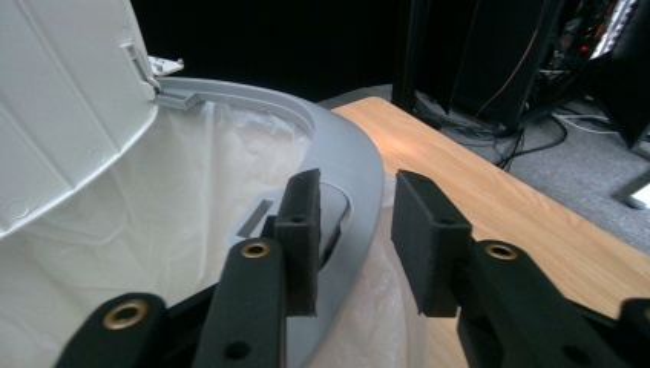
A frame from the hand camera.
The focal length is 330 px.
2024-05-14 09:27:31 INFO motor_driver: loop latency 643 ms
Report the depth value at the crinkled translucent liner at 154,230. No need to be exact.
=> 266 mm
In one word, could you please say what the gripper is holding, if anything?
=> Nothing
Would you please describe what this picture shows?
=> A black two-fingered gripper is positioned over the rim of an open bin lined with a translucent bag, with a wooden surface beside it and cables on the floor in the background.
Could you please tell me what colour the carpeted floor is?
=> The carpeted floor is grey.
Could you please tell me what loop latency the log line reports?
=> The log line reports a loop latency of 643 ms.
